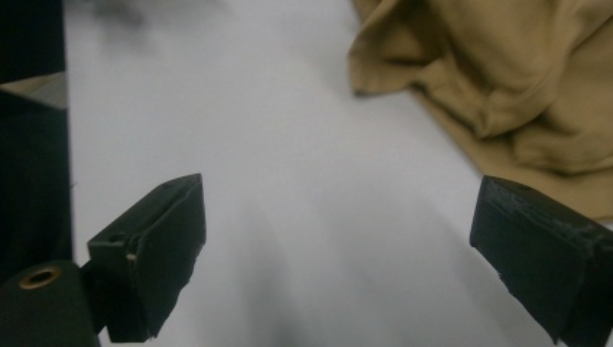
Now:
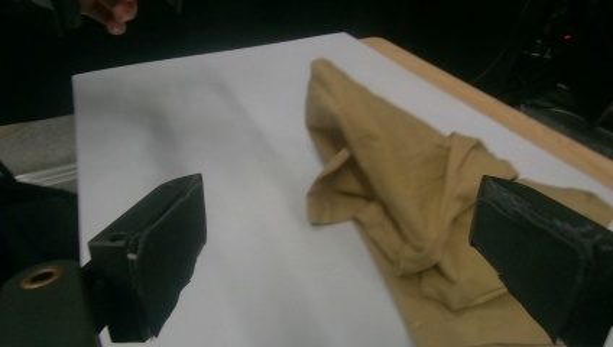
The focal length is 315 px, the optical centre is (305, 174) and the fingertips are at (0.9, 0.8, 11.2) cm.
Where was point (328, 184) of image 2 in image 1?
[376, 42]
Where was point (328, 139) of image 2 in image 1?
out of view
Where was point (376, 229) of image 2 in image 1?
[445, 89]
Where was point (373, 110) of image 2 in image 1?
out of view
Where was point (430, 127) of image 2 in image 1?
out of view
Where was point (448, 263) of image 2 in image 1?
[565, 108]
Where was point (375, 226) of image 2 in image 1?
[443, 86]
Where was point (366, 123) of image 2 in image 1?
out of view
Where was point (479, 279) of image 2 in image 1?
[607, 133]
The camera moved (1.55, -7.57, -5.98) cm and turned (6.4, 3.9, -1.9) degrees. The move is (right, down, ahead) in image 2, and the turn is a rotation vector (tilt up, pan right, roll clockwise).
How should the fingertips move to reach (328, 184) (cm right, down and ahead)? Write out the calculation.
Match in image 1: (376, 42)
Lens distortion: small
Corrected for the turn = (376, 42) rotated by (-6.4, -3.9, 1.9) degrees = (355, 85)
Parallax in y = 85 - 184 = -99 px
Pixels from centre = 85 - 174 = -89 px
Depth = (focal length · move down - pixels from centre · move ahead) / parallax = (315 · (-7.57) - (-89) · (-5.98)) / (-99) = (-2384.55 - 532.22) / (-99) = -2916.77 / (-99) = 29.5 cm
Right of the camera = (x - centre x) · depth / focal length = (328 - 305) · 29.5 / 315 = 2.2 cm
Down from the camera = (y - centre y) · depth / focal length = (184 - 174) · 29.5 / 315 = 0.9 cm
Offset = (right, down, depth) - fingertips = (2.2, 0.9, 29.5) - (0.9, 0.8, 11.2) = (1.3, 0.1, 18.3) cm
Between the fingers? no
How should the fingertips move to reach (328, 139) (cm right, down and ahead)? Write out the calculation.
Match in image 1: out of view, so can't triangulate
Depth ≈ 29.7 cm
Right of the camera = (x - centre x) · depth / focal length = (328 - 305) · 29.7 / 315 = 2.2 cm
Down from the camera = (y - centre y) · depth / focal length = (139 - 174) · 29.7 / 315 = -3.3 cm
Offset = (right, down, depth) - fingertips = (2.2, -3.3, 29.7) - (0.9, 0.8, 11.2) = (1.3, -4.1, 18.5) cm
Between the fingers? no
